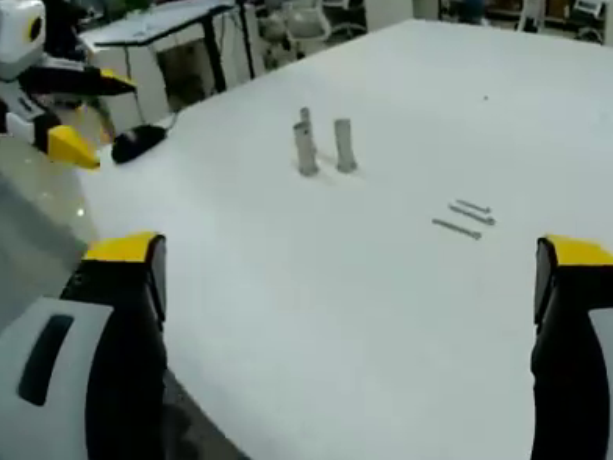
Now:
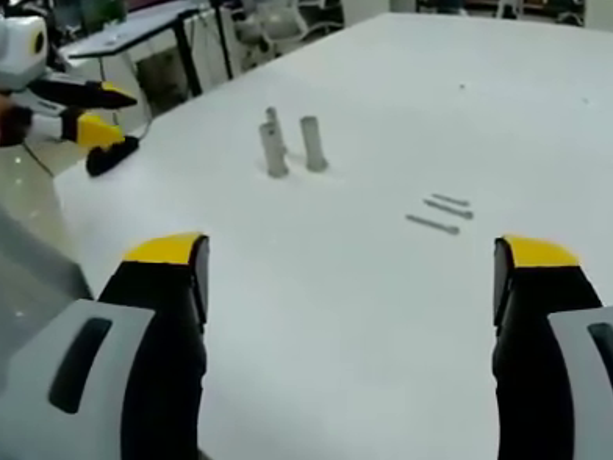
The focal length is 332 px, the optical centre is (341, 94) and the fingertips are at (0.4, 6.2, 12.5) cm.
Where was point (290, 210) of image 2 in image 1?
[319, 208]
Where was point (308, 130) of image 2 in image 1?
[341, 132]
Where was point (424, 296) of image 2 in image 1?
[450, 297]
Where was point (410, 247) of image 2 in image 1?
[434, 251]
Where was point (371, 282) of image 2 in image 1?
[400, 281]
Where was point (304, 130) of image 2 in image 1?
[337, 132]
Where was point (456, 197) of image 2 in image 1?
[479, 204]
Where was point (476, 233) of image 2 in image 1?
[495, 240]
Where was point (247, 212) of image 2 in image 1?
[278, 208]
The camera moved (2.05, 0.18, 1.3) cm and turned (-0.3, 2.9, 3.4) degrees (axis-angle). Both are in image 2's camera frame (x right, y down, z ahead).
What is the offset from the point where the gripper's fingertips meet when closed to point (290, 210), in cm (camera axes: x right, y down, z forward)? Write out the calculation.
Same point in image 1: (319, 208)
Lens distortion: too large to triangulate
Depth ≈ 33.0 cm
Right of the camera ≈ -5.4 cm
Down from the camera ≈ 12.1 cm
From the fingertips = (right, down, depth) - fingertips = (-5.4, 12.1, 33.0) - (0.4, 6.2, 12.5) = (-5.8, 5.9, 20.5) cm
Between the fingers? no
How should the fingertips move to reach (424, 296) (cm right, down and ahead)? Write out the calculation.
Same point in image 1: (450, 297)
Lens distortion: too large to triangulate
Depth ≈ 21.5 cm
Right of the camera ≈ 6.4 cm
Down from the camera ≈ 15.5 cm
From the fingertips = (right, down, depth) - fingertips = (6.4, 15.5, 21.5) - (0.4, 6.2, 12.5) = (6.0, 9.3, 9.0) cm
Between the fingers? no
